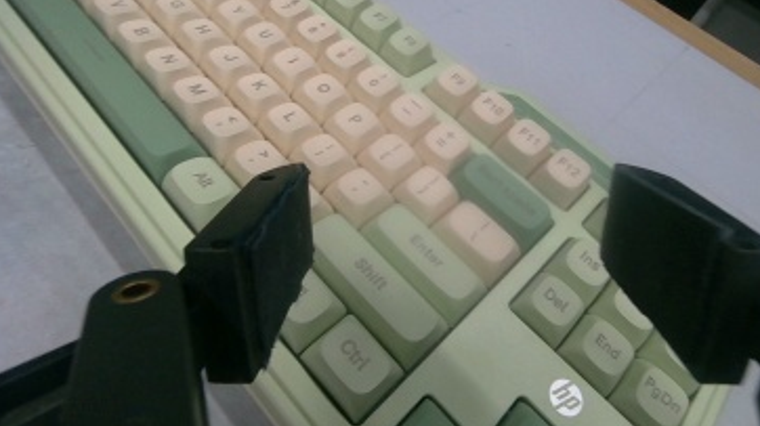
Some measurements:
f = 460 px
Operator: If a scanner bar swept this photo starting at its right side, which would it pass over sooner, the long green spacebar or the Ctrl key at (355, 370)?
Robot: the Ctrl key
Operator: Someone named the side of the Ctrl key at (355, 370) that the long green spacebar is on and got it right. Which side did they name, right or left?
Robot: left
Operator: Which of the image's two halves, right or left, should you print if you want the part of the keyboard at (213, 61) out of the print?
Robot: right
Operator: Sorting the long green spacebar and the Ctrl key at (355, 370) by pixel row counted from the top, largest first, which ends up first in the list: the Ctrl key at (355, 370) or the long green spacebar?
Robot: the Ctrl key
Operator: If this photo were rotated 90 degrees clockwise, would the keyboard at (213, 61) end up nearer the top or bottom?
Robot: top
